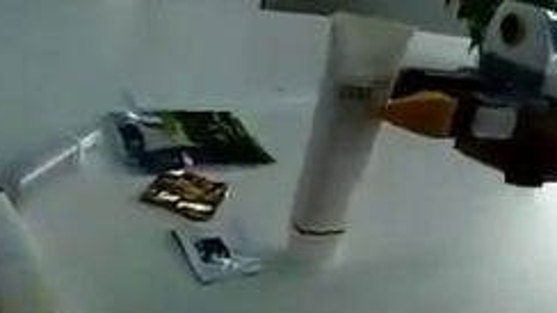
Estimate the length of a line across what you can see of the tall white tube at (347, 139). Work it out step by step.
Real span ≈ 4.3 cm
Edge pixels: (310, 131), (373, 145)
Span in pixels = sqrt((373 - 310)^2 + (145 - 131)^2) = 65 px
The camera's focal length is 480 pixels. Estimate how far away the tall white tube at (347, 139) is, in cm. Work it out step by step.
Depth = focal length * real span / span in pixels = 480 * 4.3 / 65 = 31.8 cm
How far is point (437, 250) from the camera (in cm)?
41.3
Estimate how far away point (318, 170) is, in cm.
32.3
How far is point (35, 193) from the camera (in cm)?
32.9
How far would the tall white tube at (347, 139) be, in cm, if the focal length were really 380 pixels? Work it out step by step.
Depth = focal length * real span / span in pixels = 380 * 4.3 / 65 = 25.1 cm
